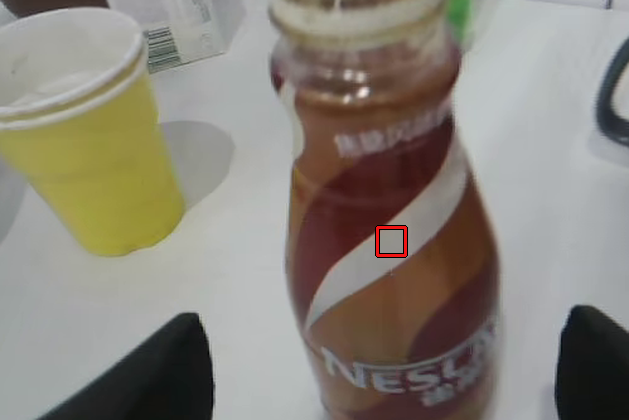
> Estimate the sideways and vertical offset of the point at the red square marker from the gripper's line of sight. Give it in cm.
0.1 centimetres right, then 2.6 centimetres up
